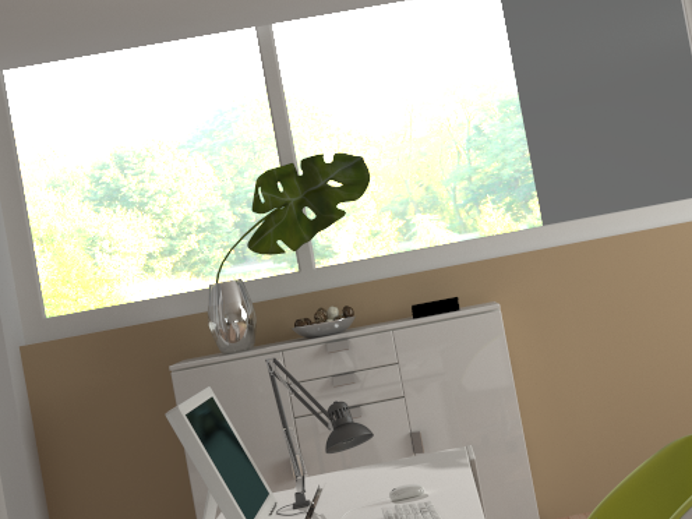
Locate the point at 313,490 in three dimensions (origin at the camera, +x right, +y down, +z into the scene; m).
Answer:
(-0.10, 0.74, 4.04)

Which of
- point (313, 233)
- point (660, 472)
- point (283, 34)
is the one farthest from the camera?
point (283, 34)

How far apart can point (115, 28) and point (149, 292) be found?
133 centimetres

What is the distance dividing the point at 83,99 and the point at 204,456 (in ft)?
11.7

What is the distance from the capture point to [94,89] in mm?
6198

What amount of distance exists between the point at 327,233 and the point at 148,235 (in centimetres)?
88

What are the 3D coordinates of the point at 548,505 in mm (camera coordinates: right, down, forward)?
(990, 1200, 5969)

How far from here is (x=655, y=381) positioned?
5940 mm

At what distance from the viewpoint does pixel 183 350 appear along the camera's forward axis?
239 inches

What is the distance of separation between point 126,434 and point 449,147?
6.88 ft

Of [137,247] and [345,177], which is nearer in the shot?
[345,177]

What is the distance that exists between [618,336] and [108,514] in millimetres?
2603

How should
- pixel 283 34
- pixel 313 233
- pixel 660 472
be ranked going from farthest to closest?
pixel 283 34 > pixel 313 233 > pixel 660 472

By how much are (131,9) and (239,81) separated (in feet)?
3.20

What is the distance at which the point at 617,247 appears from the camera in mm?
5942

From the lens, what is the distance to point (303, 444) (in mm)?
5655

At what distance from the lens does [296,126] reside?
6143 millimetres

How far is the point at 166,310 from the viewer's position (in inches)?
243

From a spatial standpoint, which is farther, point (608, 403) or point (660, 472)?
point (608, 403)

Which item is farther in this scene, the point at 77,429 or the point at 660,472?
the point at 77,429

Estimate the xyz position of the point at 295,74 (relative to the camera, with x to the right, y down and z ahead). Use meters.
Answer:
(-0.25, -0.92, 6.15)

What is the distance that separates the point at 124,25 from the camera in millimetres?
5569

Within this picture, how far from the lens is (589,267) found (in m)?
5.95
